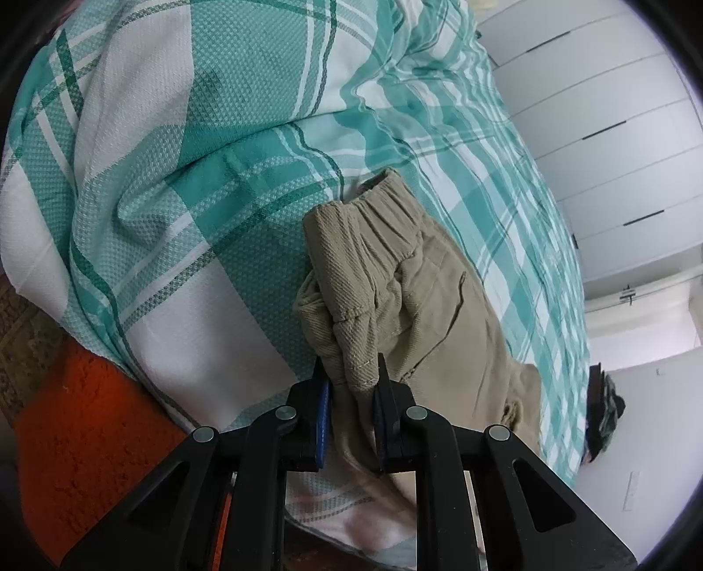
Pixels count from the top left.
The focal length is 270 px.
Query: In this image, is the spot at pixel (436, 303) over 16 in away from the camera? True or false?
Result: False.
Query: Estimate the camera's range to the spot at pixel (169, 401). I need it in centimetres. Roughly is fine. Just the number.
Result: 12
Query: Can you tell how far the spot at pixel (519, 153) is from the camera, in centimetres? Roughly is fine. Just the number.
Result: 85
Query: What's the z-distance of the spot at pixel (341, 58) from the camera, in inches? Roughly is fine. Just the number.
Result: 6
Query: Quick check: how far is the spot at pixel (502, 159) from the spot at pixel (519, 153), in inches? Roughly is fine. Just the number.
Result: 19
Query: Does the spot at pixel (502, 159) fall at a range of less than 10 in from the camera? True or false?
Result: False.
